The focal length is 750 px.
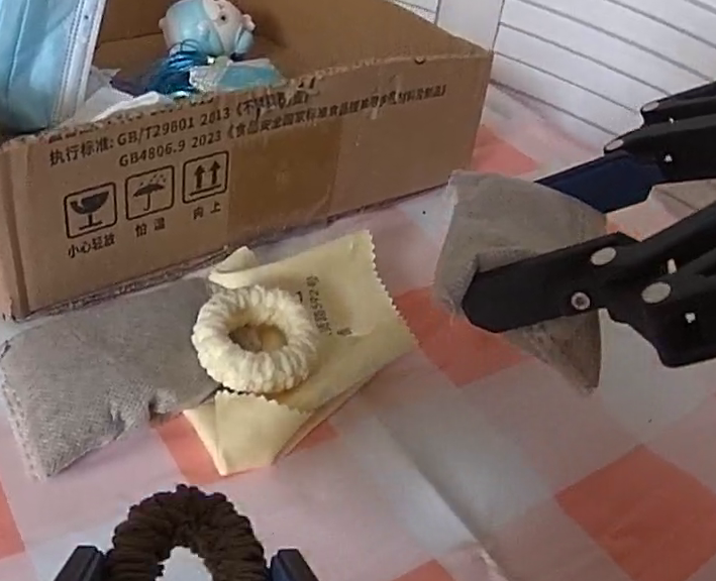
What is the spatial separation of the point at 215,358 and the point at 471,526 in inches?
3.91

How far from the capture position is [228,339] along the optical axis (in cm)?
24.1

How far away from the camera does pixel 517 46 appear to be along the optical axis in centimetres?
56.8

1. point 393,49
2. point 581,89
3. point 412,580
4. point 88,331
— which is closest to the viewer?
point 412,580

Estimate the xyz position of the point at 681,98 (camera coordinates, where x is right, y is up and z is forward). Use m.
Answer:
(0.120, 0.071, 0.251)

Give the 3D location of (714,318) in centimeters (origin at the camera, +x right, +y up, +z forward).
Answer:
(8.2, -0.4, 15.8)

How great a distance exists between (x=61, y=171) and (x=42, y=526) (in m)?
0.119

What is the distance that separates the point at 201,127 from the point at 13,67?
0.446 ft

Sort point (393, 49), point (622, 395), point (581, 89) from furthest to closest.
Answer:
point (581, 89) → point (393, 49) → point (622, 395)

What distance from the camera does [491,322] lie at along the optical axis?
21.3 centimetres

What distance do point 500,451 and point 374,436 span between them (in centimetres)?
4.7

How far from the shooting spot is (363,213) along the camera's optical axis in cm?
36.9

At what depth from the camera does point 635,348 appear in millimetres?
326

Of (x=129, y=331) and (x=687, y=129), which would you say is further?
(x=129, y=331)

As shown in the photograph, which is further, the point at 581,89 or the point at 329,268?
the point at 581,89

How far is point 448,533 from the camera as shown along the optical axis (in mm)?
231

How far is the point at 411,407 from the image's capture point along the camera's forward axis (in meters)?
0.272

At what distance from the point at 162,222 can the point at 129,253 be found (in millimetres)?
18

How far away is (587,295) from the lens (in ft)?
0.636

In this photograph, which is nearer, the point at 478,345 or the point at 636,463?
the point at 636,463

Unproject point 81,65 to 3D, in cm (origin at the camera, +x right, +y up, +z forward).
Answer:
(-13.2, 11.6, 34.7)

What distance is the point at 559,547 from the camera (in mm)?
234

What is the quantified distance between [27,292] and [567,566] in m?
0.215
